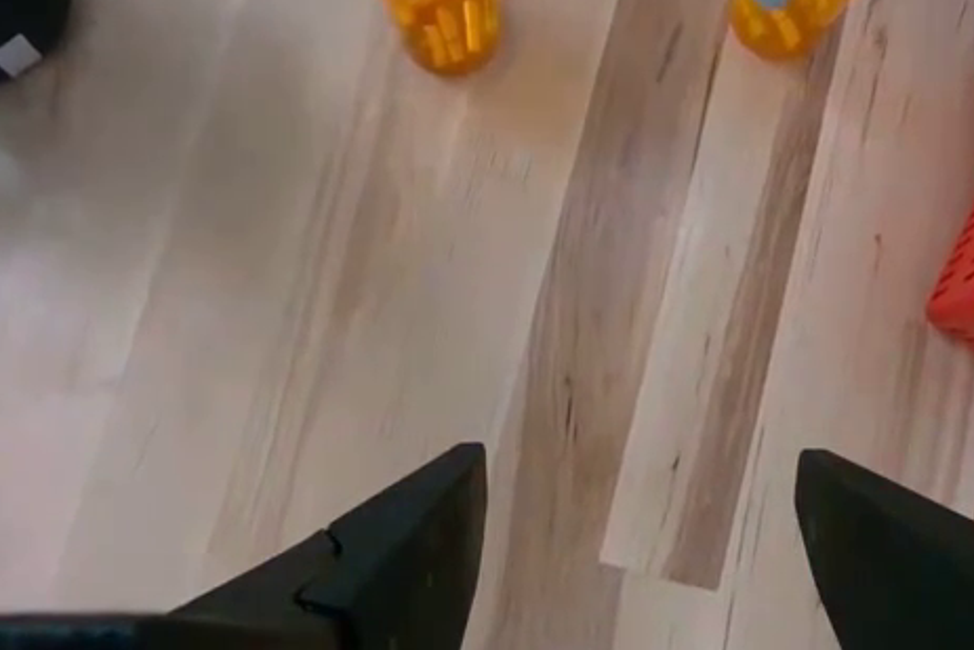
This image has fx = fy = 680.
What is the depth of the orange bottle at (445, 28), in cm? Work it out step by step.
True size ≈ 3.5 cm
Endpoints: (400, 28), (499, 28)
Size in pixels = 499 − 400 = 99 px
Depth = focal length × true size ÷ size in pixels = 680 × 3.5 ÷ 99 = 24.0 cm
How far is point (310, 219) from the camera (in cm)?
24.5
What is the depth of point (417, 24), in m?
0.238
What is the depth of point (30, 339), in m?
0.235
